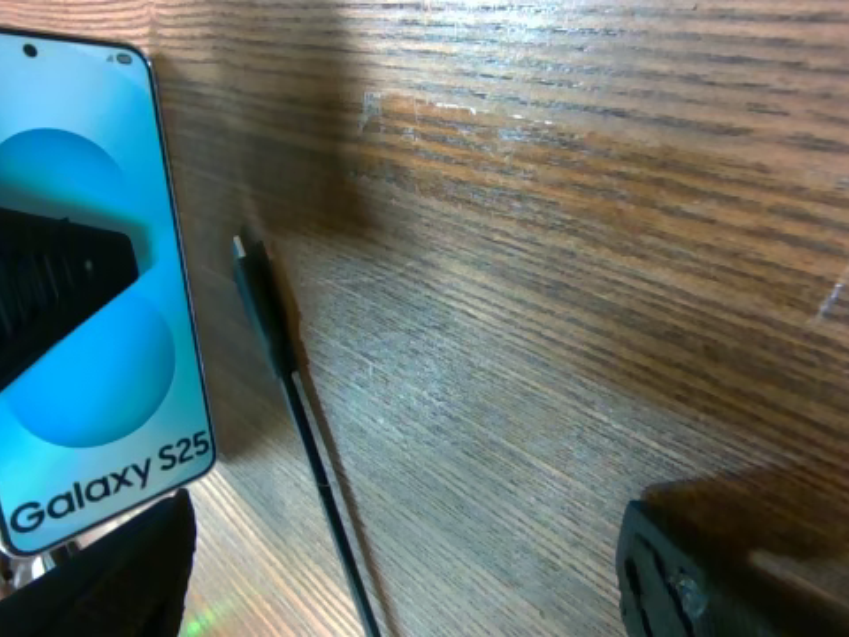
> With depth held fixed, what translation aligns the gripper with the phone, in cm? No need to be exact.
left 11 centimeters / up 6 centimeters
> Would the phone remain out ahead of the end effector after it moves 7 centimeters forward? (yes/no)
yes
